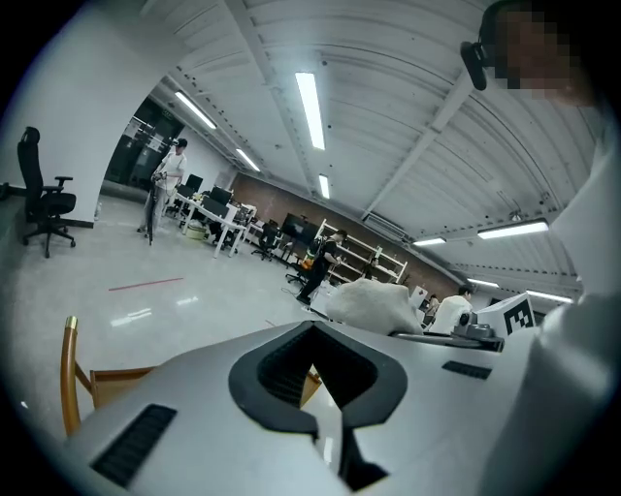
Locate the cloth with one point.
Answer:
(374, 305)

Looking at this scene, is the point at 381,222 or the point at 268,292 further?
the point at 381,222

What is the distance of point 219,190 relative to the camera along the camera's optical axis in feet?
8.511

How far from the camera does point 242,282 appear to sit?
2304mm

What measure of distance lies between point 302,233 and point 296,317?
2956mm

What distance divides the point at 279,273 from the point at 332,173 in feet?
9.422

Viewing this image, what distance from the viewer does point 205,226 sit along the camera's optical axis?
3046 mm

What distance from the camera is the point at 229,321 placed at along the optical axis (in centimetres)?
136.1

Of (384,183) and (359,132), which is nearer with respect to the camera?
(359,132)

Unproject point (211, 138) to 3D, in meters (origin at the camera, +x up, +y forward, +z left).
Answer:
(3.548, 3.350, 3.076)

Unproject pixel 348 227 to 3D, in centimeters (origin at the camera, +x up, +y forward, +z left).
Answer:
(81.0, 465.9, -125.8)

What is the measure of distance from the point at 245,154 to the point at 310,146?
7.104 ft

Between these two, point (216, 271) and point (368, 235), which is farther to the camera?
point (368, 235)

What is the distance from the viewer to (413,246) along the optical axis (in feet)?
14.047

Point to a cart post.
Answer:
(70, 374)

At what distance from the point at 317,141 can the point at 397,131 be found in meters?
1.104

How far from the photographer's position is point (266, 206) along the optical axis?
193.82 inches

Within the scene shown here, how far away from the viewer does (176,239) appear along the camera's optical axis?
226.2 centimetres

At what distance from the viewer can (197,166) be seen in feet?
12.398
